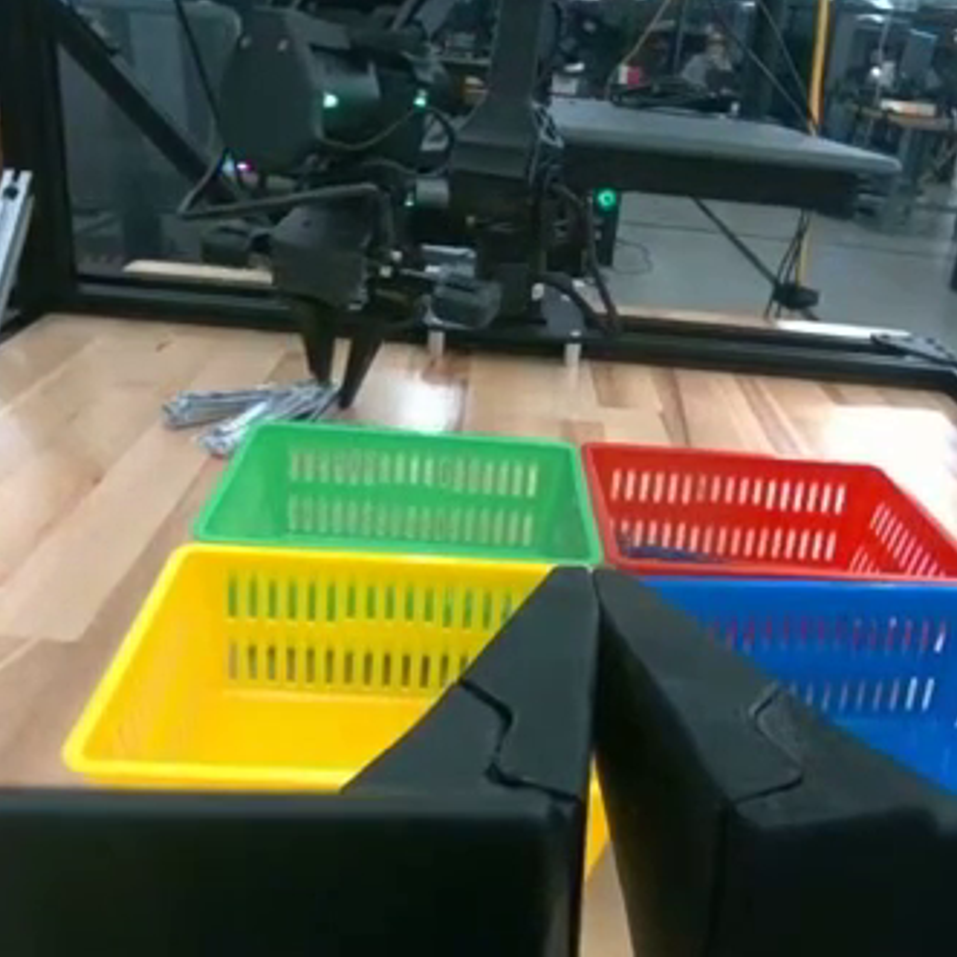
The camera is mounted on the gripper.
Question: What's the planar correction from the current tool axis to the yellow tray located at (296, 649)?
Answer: Left: 9.1 cm and down: 13.5 cm.

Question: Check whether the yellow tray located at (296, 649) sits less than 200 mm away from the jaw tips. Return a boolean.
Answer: False

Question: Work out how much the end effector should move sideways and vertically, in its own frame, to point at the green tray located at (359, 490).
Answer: Left: 8.5 cm and down: 12.1 cm.

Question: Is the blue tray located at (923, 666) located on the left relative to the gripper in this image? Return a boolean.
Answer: False

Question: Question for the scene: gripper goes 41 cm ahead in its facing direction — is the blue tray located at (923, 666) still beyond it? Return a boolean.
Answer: False

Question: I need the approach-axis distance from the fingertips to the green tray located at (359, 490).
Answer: 31.2 cm.

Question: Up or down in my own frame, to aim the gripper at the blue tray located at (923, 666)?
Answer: Down.

